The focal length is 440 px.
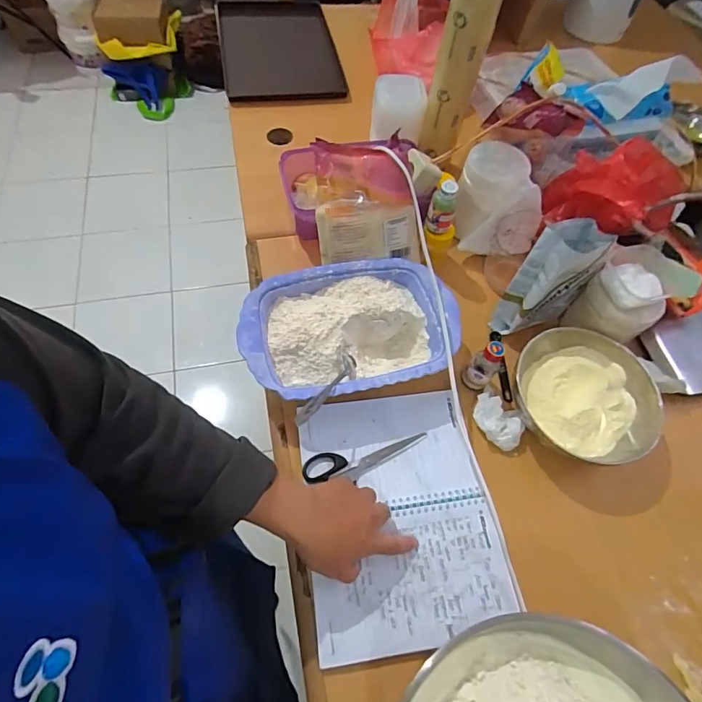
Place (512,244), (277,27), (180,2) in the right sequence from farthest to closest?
(180,2)
(277,27)
(512,244)

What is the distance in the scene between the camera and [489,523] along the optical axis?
51.4cm

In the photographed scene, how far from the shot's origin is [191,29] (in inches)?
73.25

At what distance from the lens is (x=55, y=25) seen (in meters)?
1.720

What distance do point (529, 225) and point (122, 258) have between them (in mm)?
1484

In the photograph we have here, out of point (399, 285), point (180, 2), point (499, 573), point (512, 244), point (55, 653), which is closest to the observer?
point (55, 653)

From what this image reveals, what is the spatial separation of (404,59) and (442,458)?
0.791 m

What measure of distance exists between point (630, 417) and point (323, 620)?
432 mm

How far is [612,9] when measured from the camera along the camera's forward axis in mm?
1022

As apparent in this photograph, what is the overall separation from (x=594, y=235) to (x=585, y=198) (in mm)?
106

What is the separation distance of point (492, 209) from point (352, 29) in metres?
0.812

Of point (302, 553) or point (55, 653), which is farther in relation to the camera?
point (302, 553)

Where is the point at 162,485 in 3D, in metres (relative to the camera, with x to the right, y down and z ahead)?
(-0.142, 0.101, 0.339)

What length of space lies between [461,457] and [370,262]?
0.912ft

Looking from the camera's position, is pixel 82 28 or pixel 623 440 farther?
pixel 82 28

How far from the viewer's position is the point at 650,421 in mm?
562

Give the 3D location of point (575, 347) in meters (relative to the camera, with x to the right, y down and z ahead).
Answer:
(0.301, -0.007, 0.596)

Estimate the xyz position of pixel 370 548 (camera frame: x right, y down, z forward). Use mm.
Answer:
(19, 196, 452)

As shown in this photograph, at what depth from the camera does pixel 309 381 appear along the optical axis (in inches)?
21.58

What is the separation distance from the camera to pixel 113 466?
1.043 ft

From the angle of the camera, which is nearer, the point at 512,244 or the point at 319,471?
the point at 319,471

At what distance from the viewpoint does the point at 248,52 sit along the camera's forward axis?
105.3 cm

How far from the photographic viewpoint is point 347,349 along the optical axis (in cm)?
56.2
